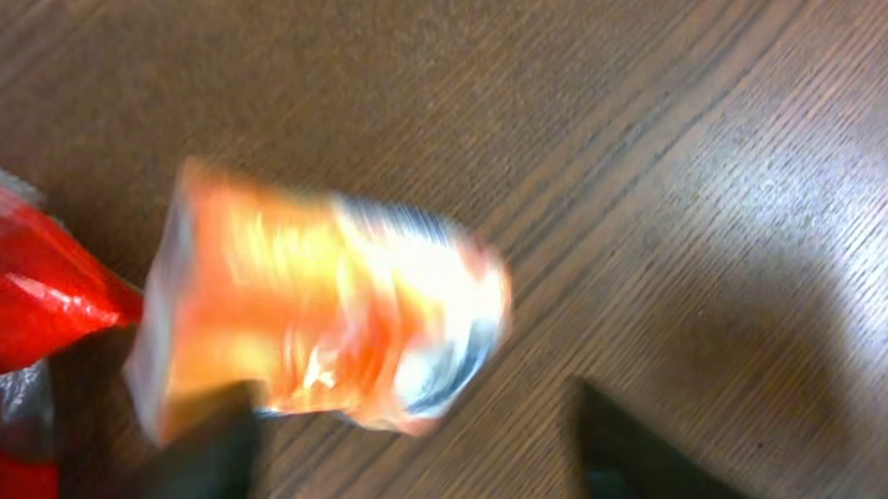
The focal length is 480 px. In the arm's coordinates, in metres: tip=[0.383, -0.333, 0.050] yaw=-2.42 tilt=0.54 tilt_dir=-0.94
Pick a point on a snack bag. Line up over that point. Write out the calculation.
Snack bag: pixel (328, 298)
Spot straight below the gripper: (406, 357)
Error right in the image ≈ -0.021 m
Error up in the image ≈ 0.020 m
Image right, in the arm's axes = (cos(yaw), sin(yaw)) = (cos(-2.42), sin(-2.42)) = (-0.751, -0.661)
Image up, in the arm's axes = (-sin(yaw), cos(yaw)) = (0.661, -0.751)
Move = error right * image right + error up * image up = -0.021 * (-0.751, -0.661) + 0.020 * (0.661, -0.751) = (0.029, -0.001) m
Goal = tip + move = (0.383, -0.333) + (0.029, -0.001) = (0.412, -0.334) m
Distance to move = sqrt(0.029^2 + (-0.001)^2) = 0.029 m
Lined up before moving (within 0.02 m)? 0.029 >= 0.02, so no
